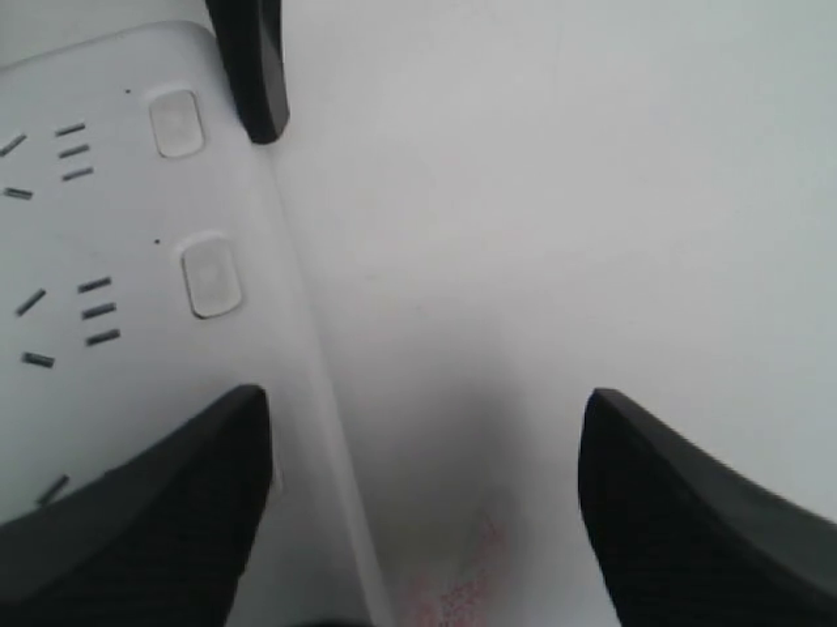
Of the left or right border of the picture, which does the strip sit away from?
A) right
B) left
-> A
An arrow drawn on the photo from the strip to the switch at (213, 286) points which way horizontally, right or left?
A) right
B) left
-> A
